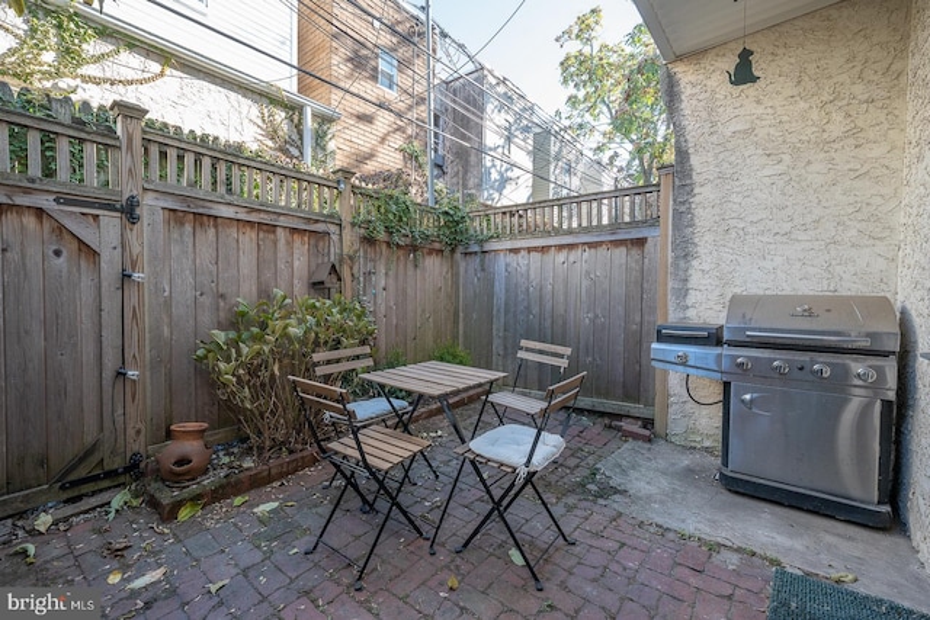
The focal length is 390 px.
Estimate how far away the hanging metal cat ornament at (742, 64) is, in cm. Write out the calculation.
Edges: (743, 47), (743, 86)
Real span ≈ 28.8 cm
Span in pixels = 86 - 47 = 39 px
Depth = focal length * real span / span in pixels = 390 * 28.8 / 39 = 288.0 cm
